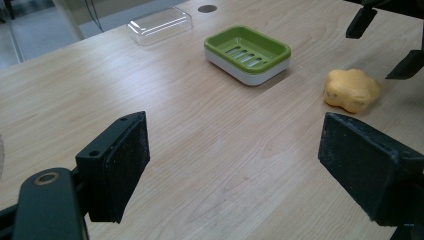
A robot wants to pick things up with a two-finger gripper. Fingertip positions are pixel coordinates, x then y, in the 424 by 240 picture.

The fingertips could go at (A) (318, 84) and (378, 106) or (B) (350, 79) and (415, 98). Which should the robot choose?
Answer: A

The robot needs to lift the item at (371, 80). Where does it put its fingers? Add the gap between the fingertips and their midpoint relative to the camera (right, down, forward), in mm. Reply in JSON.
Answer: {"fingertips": [[314, 84], [382, 107]], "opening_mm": 88, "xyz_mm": [185, -34, 296]}

